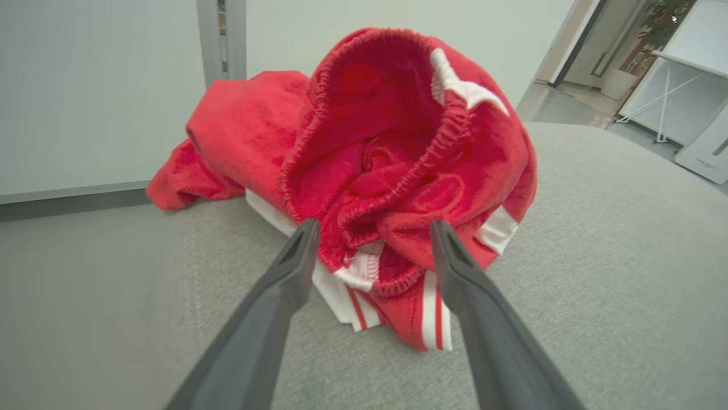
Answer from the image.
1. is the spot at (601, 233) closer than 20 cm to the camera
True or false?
False
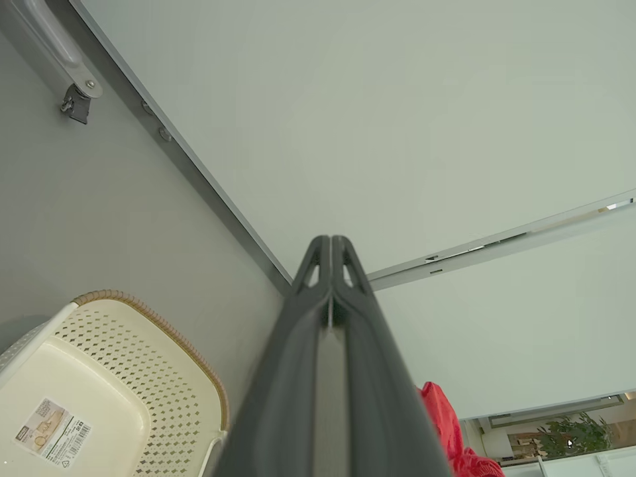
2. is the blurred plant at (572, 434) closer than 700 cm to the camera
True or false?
True
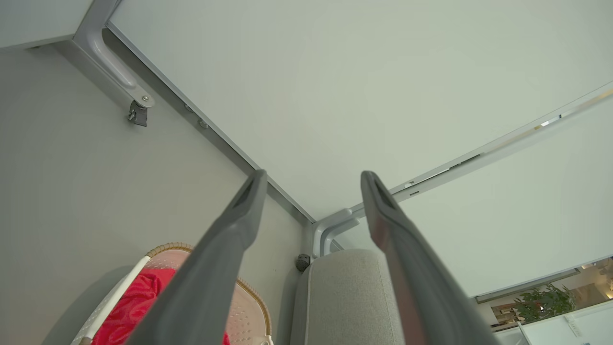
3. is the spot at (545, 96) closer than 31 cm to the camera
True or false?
False
